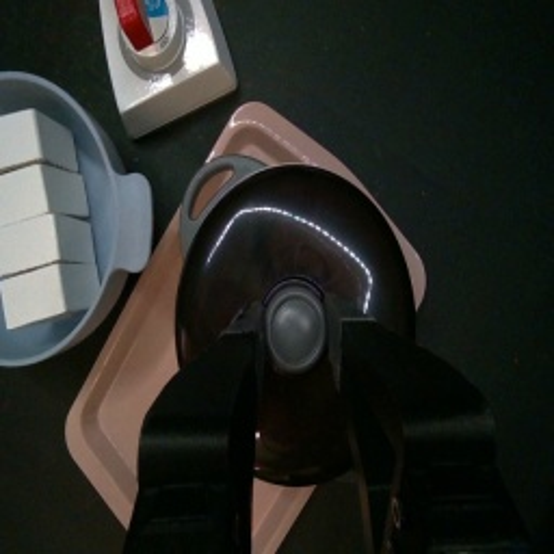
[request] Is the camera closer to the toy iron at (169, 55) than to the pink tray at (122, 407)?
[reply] Yes.
